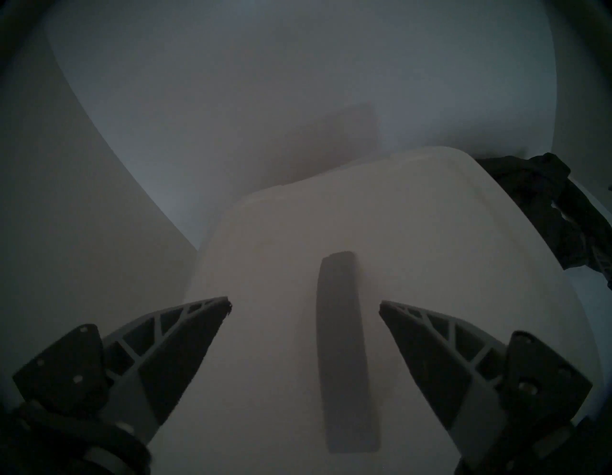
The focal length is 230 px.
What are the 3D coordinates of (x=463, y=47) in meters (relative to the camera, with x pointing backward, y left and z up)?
(-0.329, -0.282, 0.334)

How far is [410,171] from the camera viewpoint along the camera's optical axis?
0.784 feet

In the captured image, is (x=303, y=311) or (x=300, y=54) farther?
(x=300, y=54)

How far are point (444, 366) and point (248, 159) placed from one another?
0.45m

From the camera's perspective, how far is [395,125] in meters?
0.42

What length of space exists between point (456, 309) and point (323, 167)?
15.24 inches

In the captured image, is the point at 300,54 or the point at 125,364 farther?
the point at 300,54

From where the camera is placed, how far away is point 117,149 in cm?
39.3

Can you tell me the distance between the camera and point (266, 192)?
30.5 centimetres

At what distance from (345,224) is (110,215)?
0.40m

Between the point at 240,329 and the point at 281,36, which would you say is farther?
the point at 281,36

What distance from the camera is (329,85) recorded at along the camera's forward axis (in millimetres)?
371

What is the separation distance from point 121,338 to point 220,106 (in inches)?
16.27

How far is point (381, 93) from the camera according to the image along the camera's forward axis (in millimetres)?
385

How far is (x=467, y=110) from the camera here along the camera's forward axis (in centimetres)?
40.7

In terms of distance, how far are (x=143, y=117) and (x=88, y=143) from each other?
0.362ft

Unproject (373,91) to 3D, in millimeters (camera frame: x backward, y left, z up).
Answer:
(-382, -121, 253)

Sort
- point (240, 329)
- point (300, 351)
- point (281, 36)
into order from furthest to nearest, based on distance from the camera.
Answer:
point (281, 36) → point (240, 329) → point (300, 351)

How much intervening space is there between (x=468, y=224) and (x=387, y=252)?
69mm

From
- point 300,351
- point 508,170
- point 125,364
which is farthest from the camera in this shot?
point 508,170

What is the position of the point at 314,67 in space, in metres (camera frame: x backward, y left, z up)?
(-0.352, -0.016, 0.274)

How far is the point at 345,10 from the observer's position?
296 millimetres

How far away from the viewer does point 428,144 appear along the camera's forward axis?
0.45 meters
